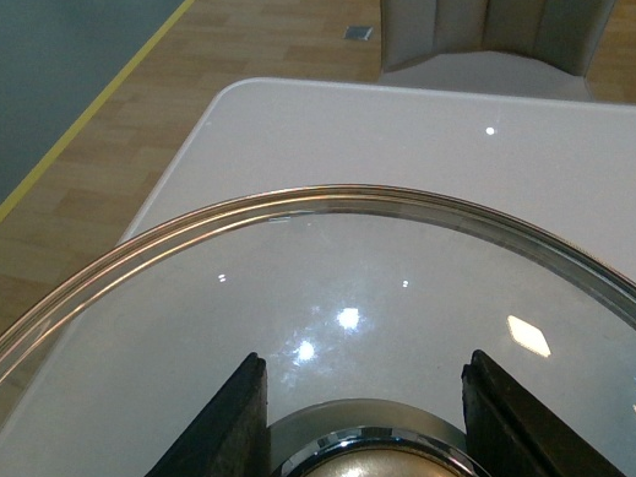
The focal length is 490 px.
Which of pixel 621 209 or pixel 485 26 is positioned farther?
pixel 485 26

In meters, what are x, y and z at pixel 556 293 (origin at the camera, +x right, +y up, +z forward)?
(0.080, -0.018, 0.162)

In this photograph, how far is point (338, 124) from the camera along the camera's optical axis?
53.5 centimetres

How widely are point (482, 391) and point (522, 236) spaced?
3.65 inches

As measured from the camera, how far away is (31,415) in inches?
6.01

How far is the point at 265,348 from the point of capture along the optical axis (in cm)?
18.1

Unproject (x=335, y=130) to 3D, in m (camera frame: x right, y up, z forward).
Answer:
(0.018, 0.114, 0.530)

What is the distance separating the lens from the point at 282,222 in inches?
6.91

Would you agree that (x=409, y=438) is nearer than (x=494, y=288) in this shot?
Yes

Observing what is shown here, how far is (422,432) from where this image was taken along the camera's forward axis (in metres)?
0.084

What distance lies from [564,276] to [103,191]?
1.725 metres

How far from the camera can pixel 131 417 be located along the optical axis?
0.527 feet

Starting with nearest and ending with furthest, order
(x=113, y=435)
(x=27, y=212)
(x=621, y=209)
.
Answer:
(x=113, y=435)
(x=621, y=209)
(x=27, y=212)

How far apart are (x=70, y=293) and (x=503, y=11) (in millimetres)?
1200

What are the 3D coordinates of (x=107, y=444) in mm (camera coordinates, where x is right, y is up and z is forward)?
(-71, -69, 160)

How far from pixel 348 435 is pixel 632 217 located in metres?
0.436

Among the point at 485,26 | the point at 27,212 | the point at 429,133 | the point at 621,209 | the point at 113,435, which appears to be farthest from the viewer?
the point at 27,212

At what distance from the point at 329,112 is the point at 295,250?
40.2 centimetres

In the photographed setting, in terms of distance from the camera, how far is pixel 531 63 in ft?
3.674

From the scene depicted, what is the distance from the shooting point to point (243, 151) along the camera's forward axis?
0.516m

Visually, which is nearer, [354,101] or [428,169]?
[428,169]

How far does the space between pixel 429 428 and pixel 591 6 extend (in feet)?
3.787

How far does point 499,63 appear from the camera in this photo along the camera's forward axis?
3.706 ft
